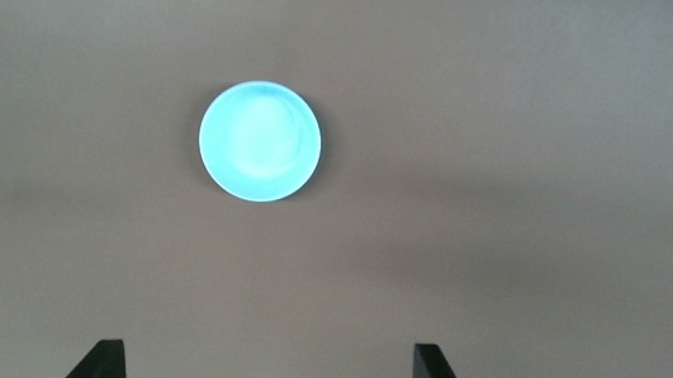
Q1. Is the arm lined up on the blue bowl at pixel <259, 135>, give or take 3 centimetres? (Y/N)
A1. N

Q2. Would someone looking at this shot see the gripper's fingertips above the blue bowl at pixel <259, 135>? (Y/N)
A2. N

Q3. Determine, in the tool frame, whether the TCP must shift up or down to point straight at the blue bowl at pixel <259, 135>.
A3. up

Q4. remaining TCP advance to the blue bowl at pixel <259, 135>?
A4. 366 millimetres

